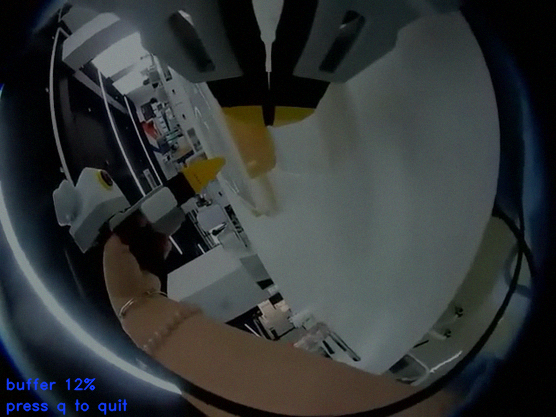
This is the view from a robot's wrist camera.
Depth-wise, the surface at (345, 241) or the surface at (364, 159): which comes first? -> the surface at (364, 159)
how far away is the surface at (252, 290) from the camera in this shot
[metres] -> 3.24 meters
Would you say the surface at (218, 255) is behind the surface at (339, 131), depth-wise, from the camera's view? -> yes
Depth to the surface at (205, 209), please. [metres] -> 2.71 meters
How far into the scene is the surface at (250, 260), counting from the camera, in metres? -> 1.81 meters
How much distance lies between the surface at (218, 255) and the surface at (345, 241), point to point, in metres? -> 3.62 meters
